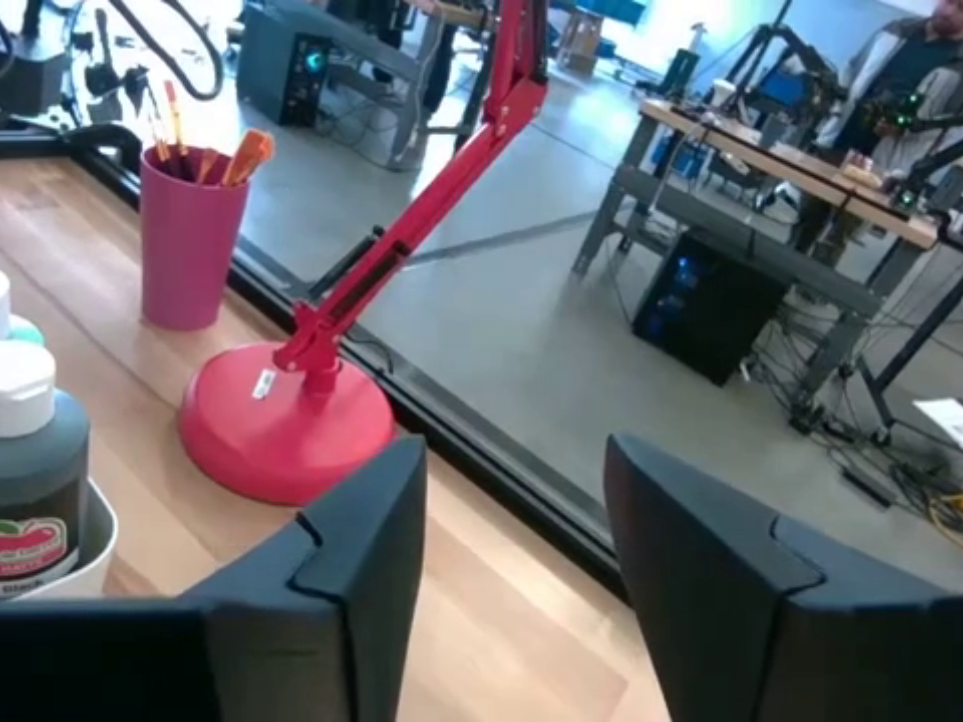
> If the image were rotated by two quarter turns, would the red cup sit on the left or right?
right
> Taking the top-left corner as the origin, which would have the maximum y pixel coordinate, the red cup or the white cap @ 5,368?
the white cap
> Moving your eyes downward from the top of the picture, which do you hit first: the red cup or the white cap @ 5,368?
the red cup
> Would shoving the white cap @ 5,368 leftward bring it closer to the middle of the picture?
no
